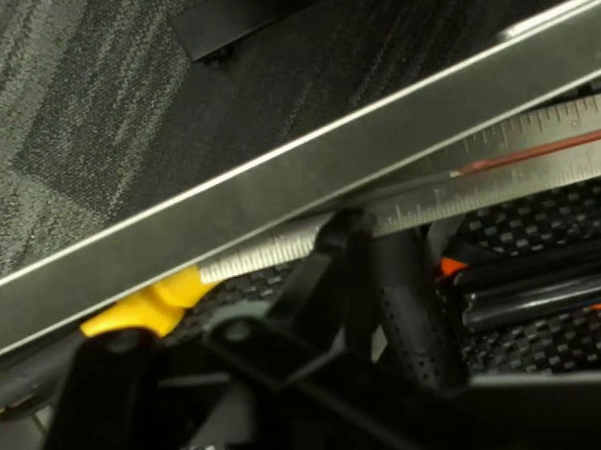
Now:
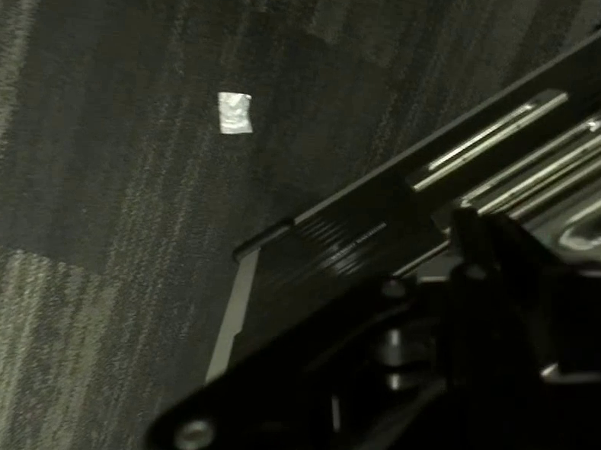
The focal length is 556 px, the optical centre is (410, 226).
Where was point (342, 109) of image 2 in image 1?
hidden
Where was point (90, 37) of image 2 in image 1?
[212, 120]
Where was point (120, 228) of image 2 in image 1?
hidden
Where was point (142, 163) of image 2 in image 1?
hidden
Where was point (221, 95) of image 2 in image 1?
hidden
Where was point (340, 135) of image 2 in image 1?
hidden
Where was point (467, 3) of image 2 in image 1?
hidden
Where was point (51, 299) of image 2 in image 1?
hidden
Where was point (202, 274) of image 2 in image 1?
hidden
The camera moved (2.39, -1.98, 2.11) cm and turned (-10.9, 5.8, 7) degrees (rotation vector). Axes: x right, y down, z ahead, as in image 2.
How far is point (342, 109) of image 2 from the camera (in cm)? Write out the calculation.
In image 1: hidden, so can't triangulate
Estimated depth ~ 89.1 cm
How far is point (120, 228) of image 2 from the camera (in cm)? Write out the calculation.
In image 1: hidden, so can't triangulate
Estimated depth ~ 90.2 cm
